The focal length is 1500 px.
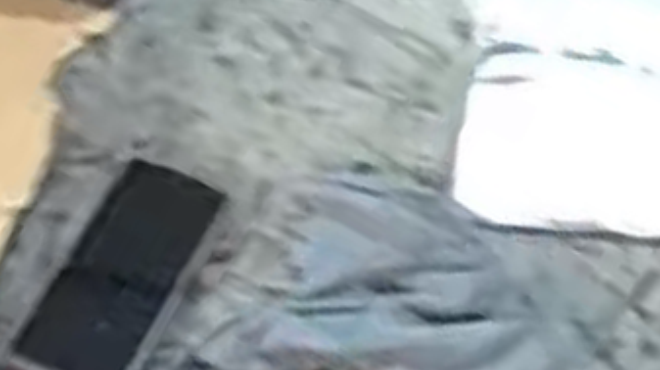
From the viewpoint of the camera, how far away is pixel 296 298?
35.43 inches

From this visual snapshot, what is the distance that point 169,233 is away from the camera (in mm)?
919

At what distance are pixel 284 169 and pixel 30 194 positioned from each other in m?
0.163

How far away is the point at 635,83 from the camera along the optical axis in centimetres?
96.2

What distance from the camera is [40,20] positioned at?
1016 millimetres

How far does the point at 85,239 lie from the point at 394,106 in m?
0.226

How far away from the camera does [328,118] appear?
0.988 metres

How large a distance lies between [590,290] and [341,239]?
15.1 cm

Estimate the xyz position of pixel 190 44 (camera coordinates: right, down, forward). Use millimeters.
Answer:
(-95, -96, 1017)

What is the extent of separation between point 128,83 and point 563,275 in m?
0.309

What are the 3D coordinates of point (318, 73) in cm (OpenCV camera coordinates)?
(-0.8, -7.5, 101.2)

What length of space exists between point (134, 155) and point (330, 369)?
0.195 meters

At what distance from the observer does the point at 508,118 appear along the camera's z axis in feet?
3.136

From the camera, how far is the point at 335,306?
895 millimetres

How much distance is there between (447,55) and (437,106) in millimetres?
46

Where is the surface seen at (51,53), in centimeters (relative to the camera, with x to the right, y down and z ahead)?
(-18.8, -8.9, 100.4)

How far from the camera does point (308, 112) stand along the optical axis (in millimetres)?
991

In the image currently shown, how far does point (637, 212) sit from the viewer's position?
3.058 feet
